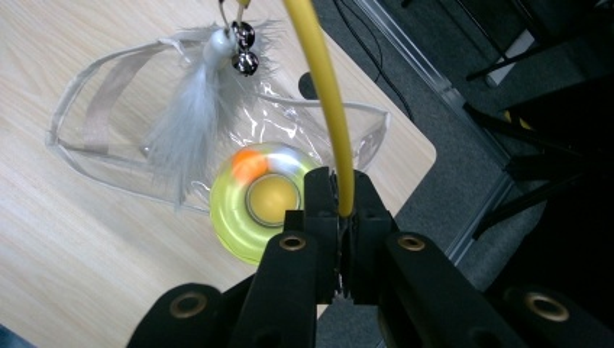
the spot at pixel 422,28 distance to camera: 134.9 cm
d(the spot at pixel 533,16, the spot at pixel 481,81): 46.5 cm
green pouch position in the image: Not in view
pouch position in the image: 109,94
